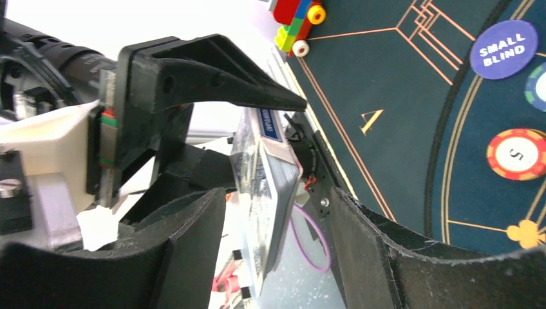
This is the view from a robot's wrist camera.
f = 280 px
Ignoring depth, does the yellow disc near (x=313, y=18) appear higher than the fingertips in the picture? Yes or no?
Yes.
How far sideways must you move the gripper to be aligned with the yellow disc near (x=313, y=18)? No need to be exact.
Estimate: 6 centimetres to the right.
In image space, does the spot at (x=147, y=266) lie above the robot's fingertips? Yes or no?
No.
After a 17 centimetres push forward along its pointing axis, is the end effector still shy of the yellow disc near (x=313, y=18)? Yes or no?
yes
